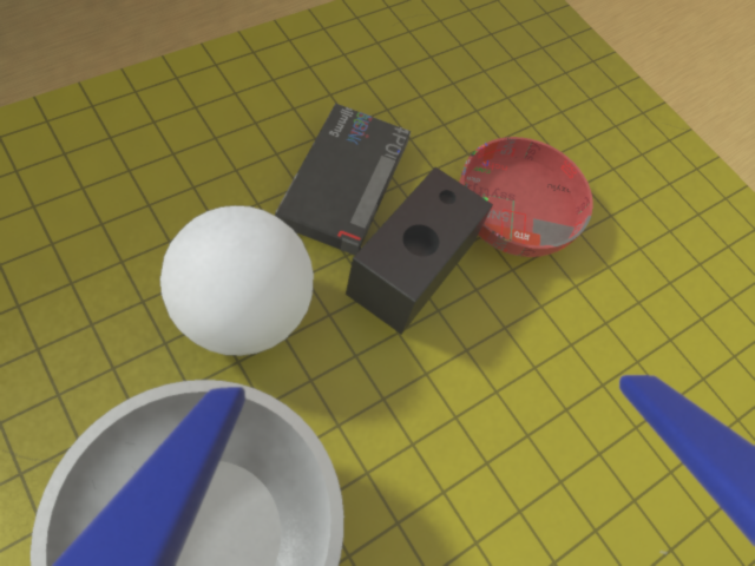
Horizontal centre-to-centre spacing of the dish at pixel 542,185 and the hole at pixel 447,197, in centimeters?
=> 5 centimetres
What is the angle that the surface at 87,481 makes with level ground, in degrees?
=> 72 deg
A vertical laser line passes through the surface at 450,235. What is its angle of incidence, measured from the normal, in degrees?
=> 0 deg
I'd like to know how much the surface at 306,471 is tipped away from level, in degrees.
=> 71 deg
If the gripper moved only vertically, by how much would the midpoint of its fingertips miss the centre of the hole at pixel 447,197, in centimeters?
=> 13 centimetres
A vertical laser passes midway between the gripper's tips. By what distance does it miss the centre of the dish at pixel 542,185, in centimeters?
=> 16 centimetres
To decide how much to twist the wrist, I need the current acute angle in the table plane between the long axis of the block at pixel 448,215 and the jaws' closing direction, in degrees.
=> 53 deg
